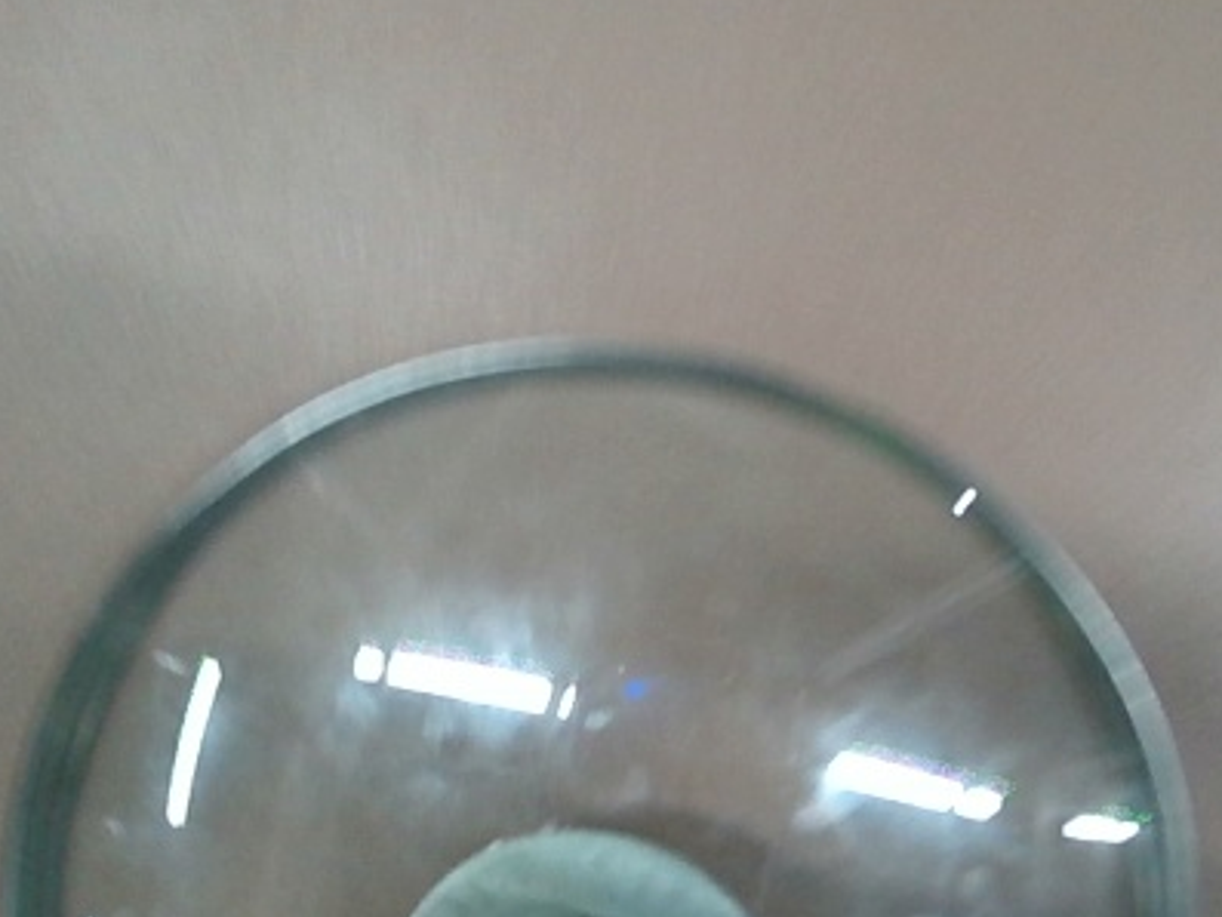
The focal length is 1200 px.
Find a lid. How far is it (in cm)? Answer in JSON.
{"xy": [651, 736], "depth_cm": 24.2}
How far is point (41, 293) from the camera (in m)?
0.233
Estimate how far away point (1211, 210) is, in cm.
23.5
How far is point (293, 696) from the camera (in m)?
0.240
